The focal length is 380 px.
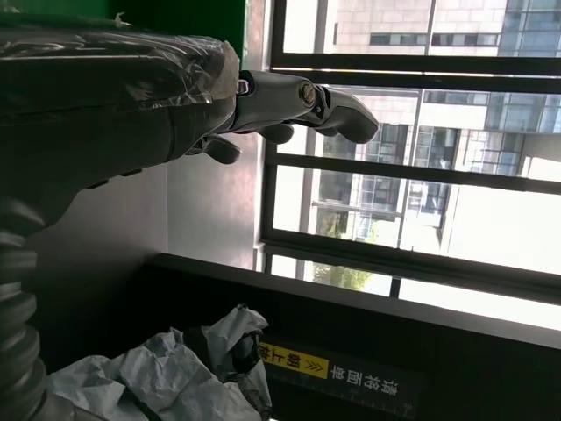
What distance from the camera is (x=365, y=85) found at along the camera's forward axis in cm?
259.1

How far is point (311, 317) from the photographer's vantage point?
0.382m

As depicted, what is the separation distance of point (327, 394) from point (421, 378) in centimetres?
9.7

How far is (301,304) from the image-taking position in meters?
0.384

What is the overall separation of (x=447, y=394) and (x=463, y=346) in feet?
0.166

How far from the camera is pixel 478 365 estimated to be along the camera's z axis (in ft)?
1.081

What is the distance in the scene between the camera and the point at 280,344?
40.0cm

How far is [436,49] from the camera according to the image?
7.906ft

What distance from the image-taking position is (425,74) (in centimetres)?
244.4

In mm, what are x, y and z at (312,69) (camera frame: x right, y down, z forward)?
(227, -999, 2692)

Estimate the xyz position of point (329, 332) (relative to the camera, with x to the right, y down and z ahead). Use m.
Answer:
(0.048, 0.122, 0.377)

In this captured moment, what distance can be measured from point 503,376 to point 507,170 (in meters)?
2.425

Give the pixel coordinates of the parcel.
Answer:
[165,377]

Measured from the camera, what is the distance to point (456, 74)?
2381mm

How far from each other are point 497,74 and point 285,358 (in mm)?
2508
